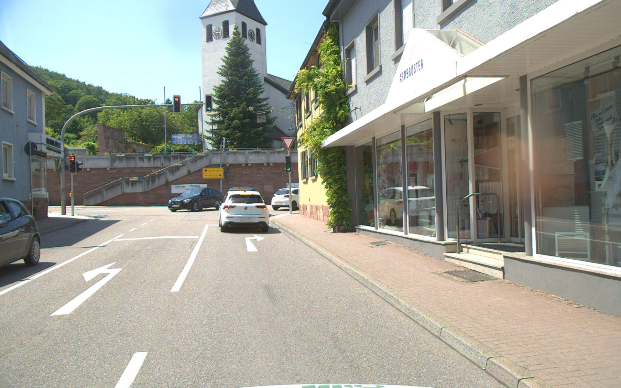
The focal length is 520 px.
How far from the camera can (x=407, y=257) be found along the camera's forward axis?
1035 cm

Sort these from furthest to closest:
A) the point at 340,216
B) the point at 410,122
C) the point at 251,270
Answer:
1. the point at 340,216
2. the point at 410,122
3. the point at 251,270

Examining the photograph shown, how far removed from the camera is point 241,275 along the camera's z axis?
9.48m

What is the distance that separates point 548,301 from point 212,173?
47.9m

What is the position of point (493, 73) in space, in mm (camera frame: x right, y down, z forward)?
(2449, -1541, 7202)

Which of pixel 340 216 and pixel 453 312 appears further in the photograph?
pixel 340 216

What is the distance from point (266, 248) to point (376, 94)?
476 centimetres

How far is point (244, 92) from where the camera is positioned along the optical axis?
60359 mm

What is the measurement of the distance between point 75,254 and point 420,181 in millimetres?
8758

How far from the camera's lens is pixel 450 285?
24.4ft

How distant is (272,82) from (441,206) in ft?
209

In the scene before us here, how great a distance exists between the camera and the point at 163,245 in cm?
1415

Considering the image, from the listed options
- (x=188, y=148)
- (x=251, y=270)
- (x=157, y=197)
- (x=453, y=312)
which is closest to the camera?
(x=453, y=312)

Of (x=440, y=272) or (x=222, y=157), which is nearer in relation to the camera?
(x=440, y=272)

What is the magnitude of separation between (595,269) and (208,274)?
6.43 meters

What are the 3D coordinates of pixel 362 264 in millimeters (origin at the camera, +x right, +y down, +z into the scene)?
(907, 1343, 10052)

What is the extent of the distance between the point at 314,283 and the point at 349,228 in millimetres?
7752

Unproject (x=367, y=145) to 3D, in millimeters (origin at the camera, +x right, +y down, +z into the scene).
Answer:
(1644, -1366, 16656)

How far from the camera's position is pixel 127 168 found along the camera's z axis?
178 ft

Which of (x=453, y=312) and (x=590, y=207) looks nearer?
(x=453, y=312)

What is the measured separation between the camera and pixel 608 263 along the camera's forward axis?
5933 mm

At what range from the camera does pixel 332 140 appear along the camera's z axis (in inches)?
595

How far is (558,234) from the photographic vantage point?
278 inches
